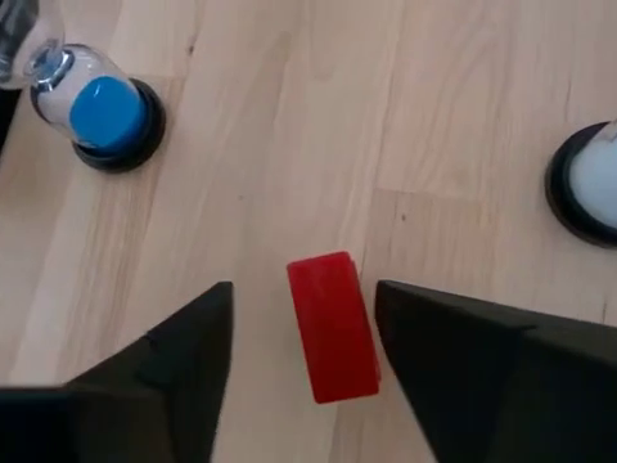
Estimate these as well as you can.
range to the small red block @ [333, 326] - 102mm.
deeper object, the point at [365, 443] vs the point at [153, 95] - The point at [153, 95].
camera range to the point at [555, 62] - 174mm.
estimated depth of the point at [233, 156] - 183mm.
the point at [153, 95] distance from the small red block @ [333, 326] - 144mm.
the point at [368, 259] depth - 166mm.
